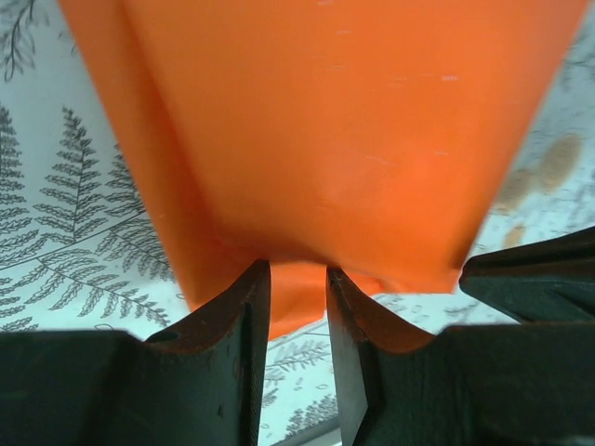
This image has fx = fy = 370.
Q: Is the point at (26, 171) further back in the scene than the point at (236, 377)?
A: Yes
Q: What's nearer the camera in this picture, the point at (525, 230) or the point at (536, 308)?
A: The point at (536, 308)
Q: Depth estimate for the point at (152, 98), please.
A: 0.117m
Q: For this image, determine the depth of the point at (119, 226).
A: 0.131m
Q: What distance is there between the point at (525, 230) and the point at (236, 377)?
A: 0.246m
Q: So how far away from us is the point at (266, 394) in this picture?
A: 0.201m
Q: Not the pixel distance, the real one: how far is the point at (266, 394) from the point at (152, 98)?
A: 0.162m
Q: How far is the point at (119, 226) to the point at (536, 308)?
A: 0.174m
